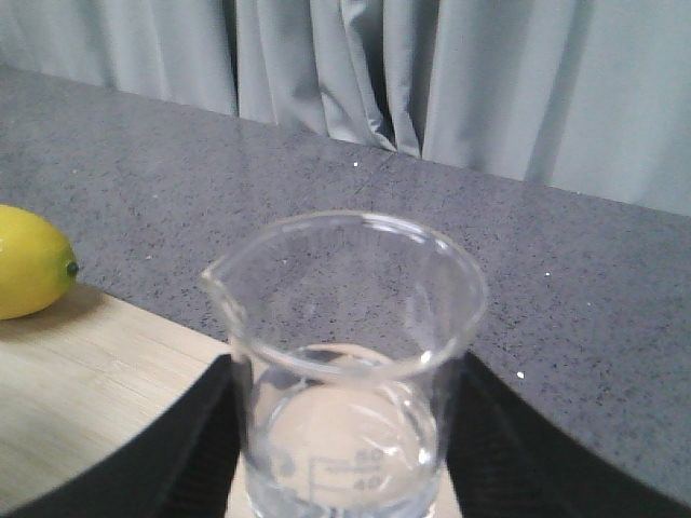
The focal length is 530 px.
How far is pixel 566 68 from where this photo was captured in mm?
487

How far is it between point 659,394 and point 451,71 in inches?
12.68

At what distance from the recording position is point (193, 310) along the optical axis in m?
0.344

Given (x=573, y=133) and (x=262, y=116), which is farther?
(x=262, y=116)

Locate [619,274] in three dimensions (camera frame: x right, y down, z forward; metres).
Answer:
(0.203, 0.020, 0.401)

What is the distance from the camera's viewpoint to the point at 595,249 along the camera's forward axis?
427 millimetres

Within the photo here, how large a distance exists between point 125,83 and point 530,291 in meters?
0.575

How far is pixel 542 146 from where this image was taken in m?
0.523

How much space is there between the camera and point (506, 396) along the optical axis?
9.4cm

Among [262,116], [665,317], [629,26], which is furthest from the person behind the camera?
[262,116]

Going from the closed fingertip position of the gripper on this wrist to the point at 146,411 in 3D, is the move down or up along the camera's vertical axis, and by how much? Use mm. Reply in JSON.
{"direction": "down", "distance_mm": 48}

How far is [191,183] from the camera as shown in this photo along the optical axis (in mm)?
488

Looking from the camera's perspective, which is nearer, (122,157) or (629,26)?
(629,26)

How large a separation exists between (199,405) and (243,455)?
0.066 feet

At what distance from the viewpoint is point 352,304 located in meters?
0.117

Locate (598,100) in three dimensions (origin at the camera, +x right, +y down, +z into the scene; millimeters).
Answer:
(223, -132, 478)

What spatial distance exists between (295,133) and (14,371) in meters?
0.394

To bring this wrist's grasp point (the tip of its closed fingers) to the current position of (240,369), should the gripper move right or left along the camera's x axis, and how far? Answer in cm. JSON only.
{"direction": "left", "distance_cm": 2.1}

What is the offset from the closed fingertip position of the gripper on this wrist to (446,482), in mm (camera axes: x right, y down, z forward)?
(42, 73, 119)

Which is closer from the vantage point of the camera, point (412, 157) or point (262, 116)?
point (412, 157)

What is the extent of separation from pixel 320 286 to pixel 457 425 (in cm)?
3.9

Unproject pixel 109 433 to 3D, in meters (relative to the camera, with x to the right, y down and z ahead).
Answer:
(-0.112, 0.086, 0.248)

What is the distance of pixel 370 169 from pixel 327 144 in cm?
7.4

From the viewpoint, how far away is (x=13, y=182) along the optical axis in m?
0.474

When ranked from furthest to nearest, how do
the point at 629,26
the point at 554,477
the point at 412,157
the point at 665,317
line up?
the point at 412,157, the point at 629,26, the point at 665,317, the point at 554,477

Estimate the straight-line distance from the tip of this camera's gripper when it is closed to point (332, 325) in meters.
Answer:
0.015

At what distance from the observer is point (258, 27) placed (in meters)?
0.556
